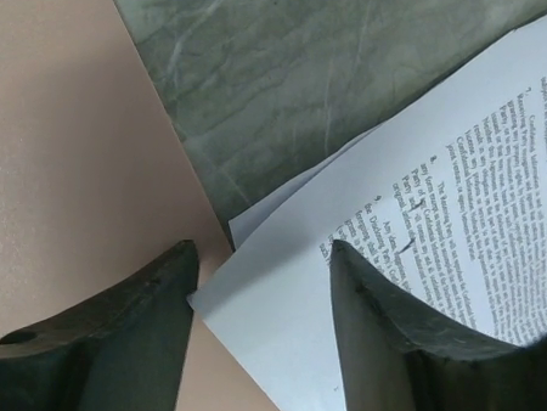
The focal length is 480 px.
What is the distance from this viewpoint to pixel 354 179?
0.164m

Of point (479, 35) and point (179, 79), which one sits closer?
point (179, 79)

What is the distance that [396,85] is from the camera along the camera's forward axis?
156 mm

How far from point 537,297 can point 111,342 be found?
237mm

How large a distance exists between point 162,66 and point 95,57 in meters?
0.016

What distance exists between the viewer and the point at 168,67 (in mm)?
125

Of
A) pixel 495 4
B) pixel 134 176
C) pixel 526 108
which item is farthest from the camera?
pixel 526 108

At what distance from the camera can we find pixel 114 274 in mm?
146

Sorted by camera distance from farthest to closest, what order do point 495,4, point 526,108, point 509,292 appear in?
1. point 509,292
2. point 526,108
3. point 495,4

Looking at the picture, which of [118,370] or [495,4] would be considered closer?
[118,370]

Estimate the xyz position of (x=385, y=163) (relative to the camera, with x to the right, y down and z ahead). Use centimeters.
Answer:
(3.9, -1.5, 16.6)

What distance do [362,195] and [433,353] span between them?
10.8 cm

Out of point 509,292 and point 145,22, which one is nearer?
point 145,22

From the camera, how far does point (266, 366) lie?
0.186 m

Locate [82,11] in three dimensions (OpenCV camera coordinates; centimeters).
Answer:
(-4.5, -4.5, 11.1)

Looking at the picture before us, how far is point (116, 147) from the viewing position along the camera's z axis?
5.07 inches

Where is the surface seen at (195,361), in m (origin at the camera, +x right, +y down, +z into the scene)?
(-0.029, 0.057, 0.176)

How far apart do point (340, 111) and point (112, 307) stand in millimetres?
94

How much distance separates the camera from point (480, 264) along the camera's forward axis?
214mm

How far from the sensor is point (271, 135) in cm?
14.6

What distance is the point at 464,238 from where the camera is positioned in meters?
0.202

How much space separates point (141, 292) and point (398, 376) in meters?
0.057

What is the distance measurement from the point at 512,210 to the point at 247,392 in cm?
13.6
